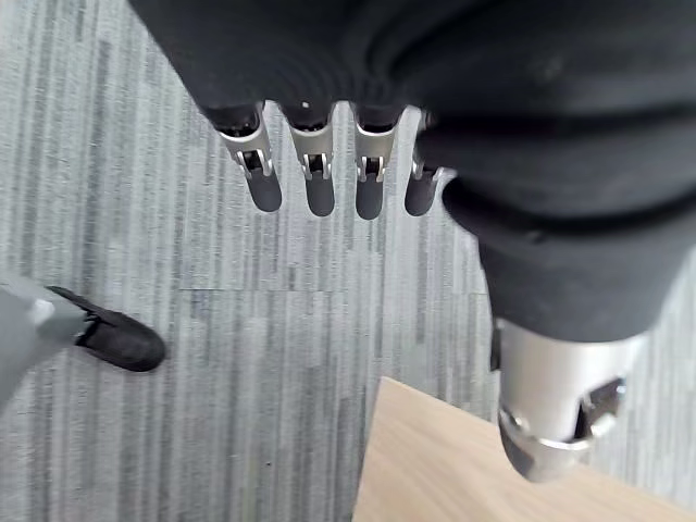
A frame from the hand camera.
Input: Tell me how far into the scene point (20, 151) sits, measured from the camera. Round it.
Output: Maybe 18 inches.
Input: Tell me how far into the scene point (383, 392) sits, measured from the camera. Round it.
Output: Maybe 26 inches.
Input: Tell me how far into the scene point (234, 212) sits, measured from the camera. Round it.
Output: Maybe 23 inches.
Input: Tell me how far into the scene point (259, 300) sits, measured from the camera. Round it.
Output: Maybe 24 inches.
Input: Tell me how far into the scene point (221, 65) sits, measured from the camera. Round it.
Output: Maybe 2 inches.
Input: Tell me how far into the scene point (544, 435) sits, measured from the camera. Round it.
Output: Maybe 3 inches.
